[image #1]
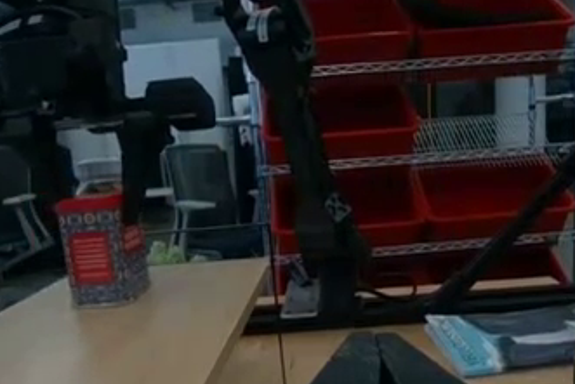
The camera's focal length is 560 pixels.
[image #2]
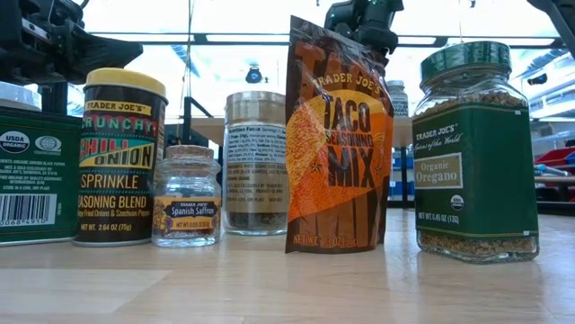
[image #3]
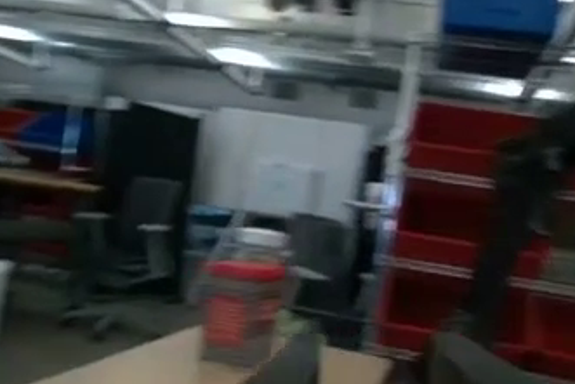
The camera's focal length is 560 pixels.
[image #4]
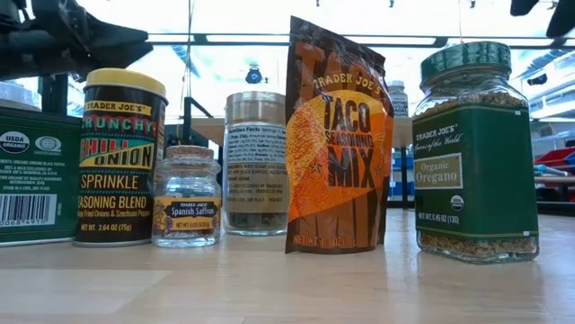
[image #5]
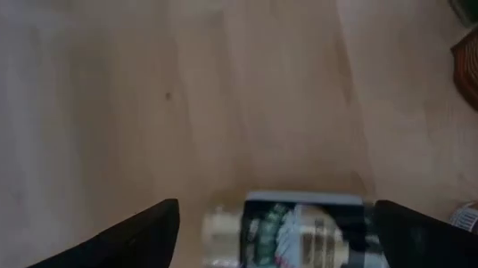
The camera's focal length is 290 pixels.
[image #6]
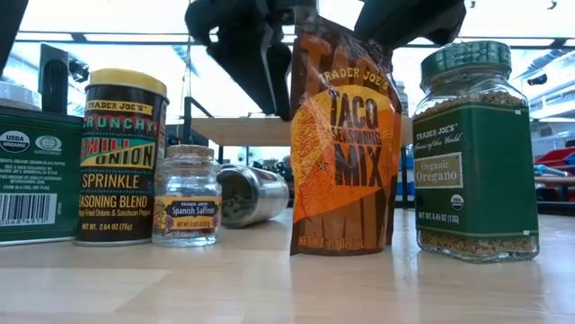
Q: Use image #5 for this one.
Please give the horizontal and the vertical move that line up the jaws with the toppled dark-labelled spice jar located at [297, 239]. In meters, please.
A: Go 0.015 m to the right and 0.042 m down.
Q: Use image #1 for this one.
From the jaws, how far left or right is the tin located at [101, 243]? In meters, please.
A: 0.179 m to the left, approximately.
